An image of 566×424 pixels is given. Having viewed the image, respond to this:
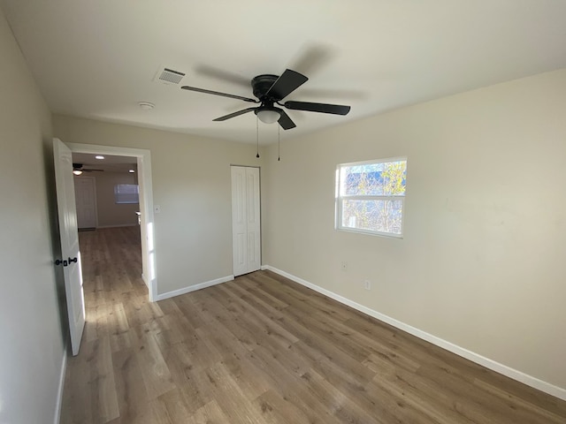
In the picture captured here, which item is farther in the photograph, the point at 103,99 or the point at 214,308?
the point at 214,308

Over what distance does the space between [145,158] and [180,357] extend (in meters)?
2.53

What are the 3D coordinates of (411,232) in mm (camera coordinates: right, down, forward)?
(1400, 226, 2553)

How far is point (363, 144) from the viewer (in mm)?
2932

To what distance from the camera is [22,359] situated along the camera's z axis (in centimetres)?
115

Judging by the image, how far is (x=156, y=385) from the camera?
1939 millimetres

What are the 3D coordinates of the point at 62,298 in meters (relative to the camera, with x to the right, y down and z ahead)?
(-2.29, 0.89, 2.43)

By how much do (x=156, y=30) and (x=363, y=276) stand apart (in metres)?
3.07

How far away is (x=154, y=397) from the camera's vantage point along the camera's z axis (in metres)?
1.83

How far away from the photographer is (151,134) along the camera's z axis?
129 inches

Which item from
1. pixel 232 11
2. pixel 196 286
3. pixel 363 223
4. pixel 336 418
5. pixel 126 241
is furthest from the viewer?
pixel 126 241

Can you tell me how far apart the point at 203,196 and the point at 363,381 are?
10.4ft

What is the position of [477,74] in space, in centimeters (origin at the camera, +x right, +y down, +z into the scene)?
(148, -105, 179)

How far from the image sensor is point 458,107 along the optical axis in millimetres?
2162

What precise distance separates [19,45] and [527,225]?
3743 mm

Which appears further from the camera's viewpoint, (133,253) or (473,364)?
(133,253)

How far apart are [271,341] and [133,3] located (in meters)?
2.82

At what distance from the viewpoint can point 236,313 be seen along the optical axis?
121 inches

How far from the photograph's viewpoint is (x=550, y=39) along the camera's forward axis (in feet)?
4.51

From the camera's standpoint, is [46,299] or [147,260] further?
[147,260]

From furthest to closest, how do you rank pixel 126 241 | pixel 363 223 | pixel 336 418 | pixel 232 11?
pixel 126 241, pixel 363 223, pixel 336 418, pixel 232 11

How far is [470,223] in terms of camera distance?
2.16 meters

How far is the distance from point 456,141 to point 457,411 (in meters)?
2.20
